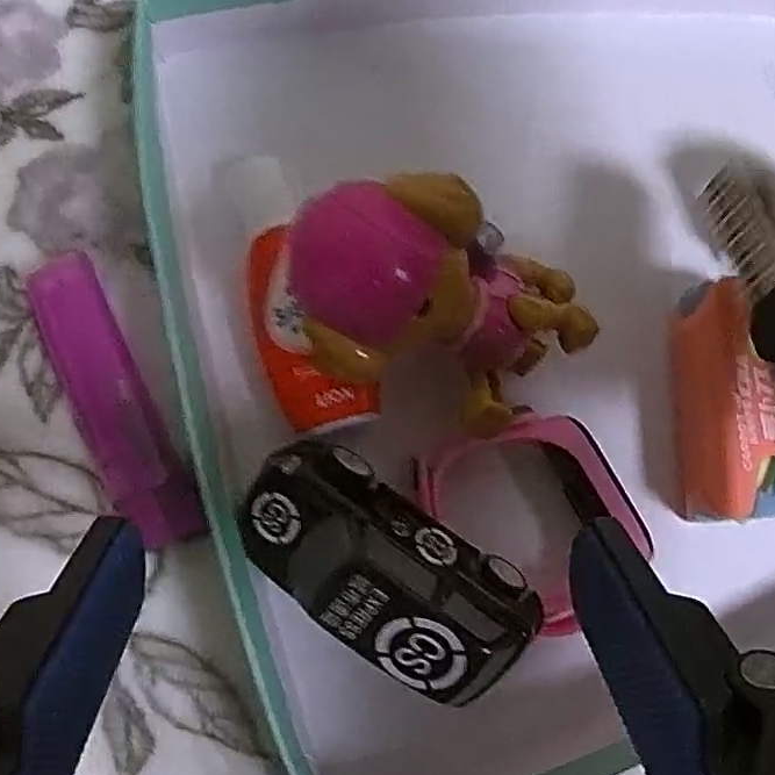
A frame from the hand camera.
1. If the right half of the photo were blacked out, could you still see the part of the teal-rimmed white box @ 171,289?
yes
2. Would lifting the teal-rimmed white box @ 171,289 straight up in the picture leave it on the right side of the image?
no
